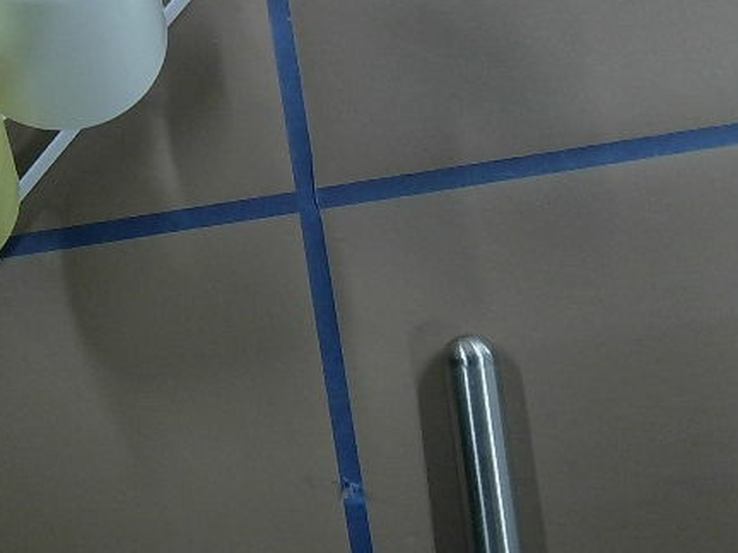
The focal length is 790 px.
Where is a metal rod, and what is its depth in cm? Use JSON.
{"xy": [479, 396], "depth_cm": 34.4}
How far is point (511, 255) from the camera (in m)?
0.360
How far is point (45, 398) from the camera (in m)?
0.365
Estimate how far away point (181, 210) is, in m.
0.364
